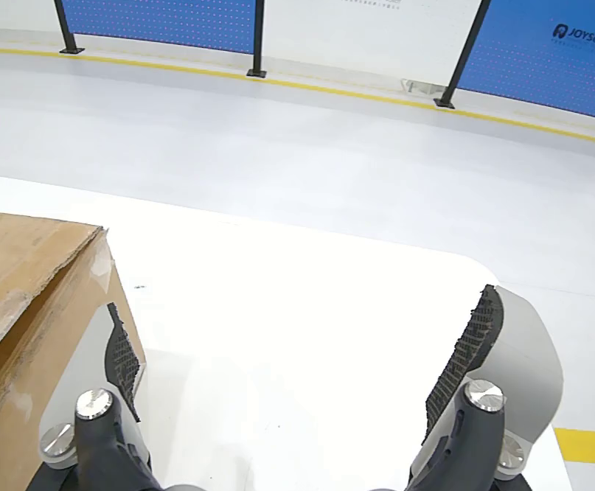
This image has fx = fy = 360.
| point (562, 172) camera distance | 89.3 inches |
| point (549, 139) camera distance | 103.8 inches |
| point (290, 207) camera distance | 63.6 inches |
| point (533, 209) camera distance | 74.0 inches |
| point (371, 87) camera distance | 109.3 inches |
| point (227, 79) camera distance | 101.9 inches |
